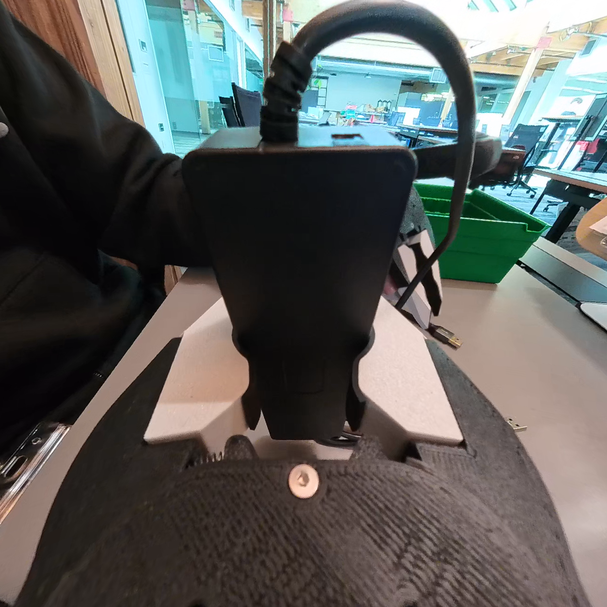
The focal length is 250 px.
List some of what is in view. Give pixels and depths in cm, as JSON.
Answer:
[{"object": "green bin", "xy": [486, 236], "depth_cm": 35.9}, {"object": "plug", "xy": [446, 337], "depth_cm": 29.0}, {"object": "black USB hub", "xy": [295, 246], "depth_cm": 6.4}]

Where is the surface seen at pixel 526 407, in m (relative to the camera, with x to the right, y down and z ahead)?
(0.205, 0.096, 0.234)

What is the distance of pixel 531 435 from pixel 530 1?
24.620 ft

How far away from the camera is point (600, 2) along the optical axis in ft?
13.089

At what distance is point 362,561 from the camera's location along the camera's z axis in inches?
1.58

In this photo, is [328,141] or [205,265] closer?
[328,141]

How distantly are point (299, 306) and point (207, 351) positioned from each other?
0.114 ft

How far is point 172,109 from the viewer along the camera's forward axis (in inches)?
181.62

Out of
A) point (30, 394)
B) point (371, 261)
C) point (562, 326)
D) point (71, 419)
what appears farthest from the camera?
point (562, 326)

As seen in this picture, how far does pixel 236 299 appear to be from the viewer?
7.6 cm

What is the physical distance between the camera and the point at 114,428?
0.062m

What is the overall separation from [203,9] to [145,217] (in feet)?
21.857

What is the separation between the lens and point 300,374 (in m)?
0.099

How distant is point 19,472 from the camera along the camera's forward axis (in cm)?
20.7

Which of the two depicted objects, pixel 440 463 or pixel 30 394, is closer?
pixel 440 463

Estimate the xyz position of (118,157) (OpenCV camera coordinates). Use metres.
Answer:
(-0.225, -0.178, 0.310)

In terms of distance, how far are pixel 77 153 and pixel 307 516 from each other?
40.0cm

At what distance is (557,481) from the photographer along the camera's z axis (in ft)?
0.612
